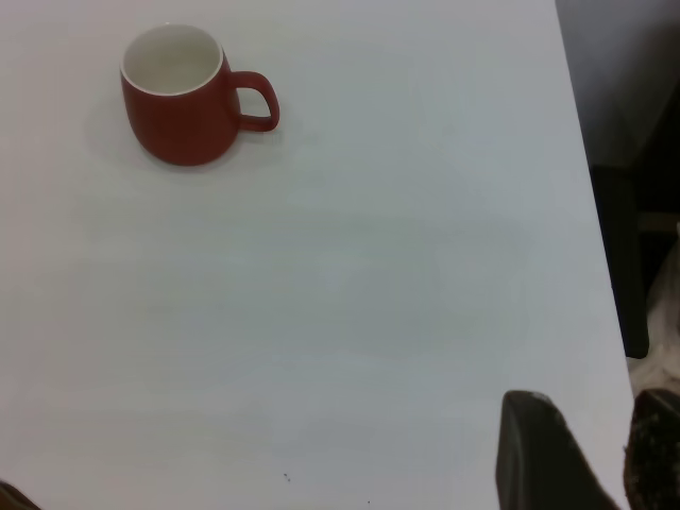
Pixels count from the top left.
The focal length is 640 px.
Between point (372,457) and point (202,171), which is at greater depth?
Point (202,171) lies farther out.
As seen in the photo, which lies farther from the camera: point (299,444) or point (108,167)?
Point (108,167), it's more distant.
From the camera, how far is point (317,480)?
Looks like 447 mm.
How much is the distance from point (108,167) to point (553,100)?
They're about 417 mm apart.
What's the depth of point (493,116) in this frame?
That's 613 mm.
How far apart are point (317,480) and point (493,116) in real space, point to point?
Estimated: 370 mm.
